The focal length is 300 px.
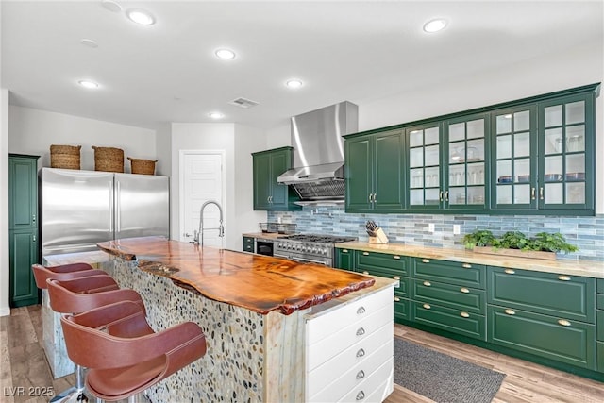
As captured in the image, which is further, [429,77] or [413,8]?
[429,77]

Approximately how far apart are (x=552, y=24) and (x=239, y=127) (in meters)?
4.34

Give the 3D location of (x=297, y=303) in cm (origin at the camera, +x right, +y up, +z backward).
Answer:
(-2, -42, -126)

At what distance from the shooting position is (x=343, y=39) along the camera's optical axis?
8.56 ft

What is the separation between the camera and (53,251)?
420 centimetres

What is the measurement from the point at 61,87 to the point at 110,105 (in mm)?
706

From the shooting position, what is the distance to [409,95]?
12.9 ft

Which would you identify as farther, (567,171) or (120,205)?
(120,205)

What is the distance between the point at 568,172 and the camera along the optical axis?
259 centimetres

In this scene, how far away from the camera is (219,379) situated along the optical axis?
160cm

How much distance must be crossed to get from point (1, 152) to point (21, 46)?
5.98ft

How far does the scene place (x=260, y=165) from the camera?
546 centimetres

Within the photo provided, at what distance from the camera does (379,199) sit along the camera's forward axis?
384cm

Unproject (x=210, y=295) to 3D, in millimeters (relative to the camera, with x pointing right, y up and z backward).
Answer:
(-405, -420, -1345)

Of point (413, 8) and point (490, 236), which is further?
point (490, 236)

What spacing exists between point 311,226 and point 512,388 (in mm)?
3310

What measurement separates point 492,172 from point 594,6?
140 centimetres

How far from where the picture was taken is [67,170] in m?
4.35

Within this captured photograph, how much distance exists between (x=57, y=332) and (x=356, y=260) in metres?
3.01

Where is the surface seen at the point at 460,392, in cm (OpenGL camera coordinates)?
(118, -142, -225)

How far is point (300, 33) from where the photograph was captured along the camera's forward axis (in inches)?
99.3

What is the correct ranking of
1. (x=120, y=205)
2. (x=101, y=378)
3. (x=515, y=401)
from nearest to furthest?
(x=101, y=378)
(x=515, y=401)
(x=120, y=205)

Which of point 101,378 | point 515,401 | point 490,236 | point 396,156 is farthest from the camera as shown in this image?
point 396,156
